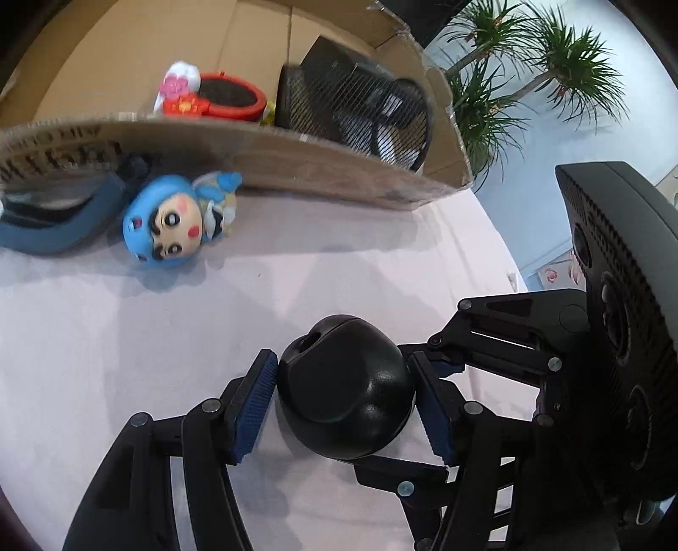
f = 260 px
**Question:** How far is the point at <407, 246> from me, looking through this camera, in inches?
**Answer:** From where the picture was taken, the point at <407, 246> is about 10.8 in away.

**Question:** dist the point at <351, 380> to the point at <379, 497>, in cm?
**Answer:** A string stretched from the point at <351, 380> to the point at <379, 497> would measure 11.1 cm.

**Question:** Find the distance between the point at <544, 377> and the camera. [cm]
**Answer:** The distance from the camera to the point at <544, 377> is 8.9 cm.

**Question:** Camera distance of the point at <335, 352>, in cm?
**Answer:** Along the camera's viewing axis, the point at <335, 352> is 12.0 cm out.

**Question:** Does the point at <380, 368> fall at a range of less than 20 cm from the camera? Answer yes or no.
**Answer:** yes

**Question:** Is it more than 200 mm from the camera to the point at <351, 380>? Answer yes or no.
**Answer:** no

